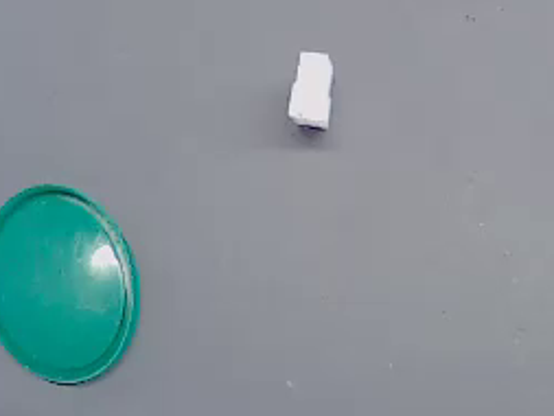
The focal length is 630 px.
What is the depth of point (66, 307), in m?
0.214
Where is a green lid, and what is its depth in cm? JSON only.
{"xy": [55, 259], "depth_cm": 22.2}
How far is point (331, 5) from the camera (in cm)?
26.7
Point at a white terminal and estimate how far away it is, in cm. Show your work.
Position in the image: (307, 110)
Endpoints: (308, 128), (313, 53)
Span in pixels = √((313 − 308)² + (128 − 53)²) = 75 px
Physical span ≈ 2.7 cm
Distance = focal length × physical span / span in pixels = 630 × 2.7 / 75 = 22.7 cm
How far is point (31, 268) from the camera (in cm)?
22.1
